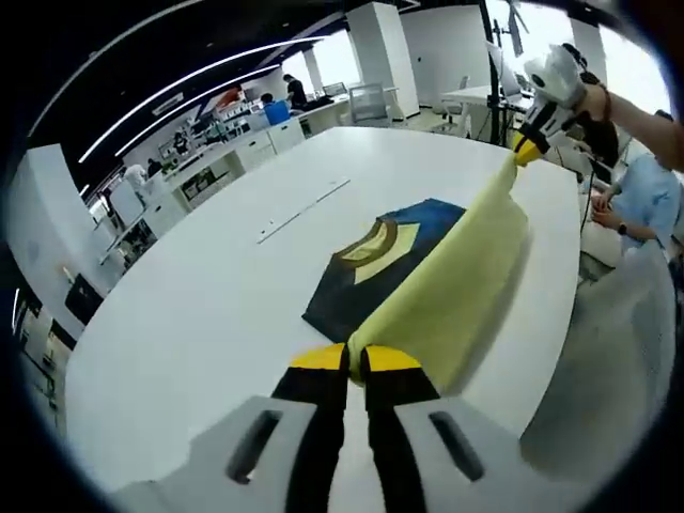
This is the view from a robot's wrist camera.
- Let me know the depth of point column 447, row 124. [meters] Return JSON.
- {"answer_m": 2.986}
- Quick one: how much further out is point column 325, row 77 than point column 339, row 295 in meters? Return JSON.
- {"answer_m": 4.052}
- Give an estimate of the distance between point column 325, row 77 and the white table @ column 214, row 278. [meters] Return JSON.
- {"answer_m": 5.938}
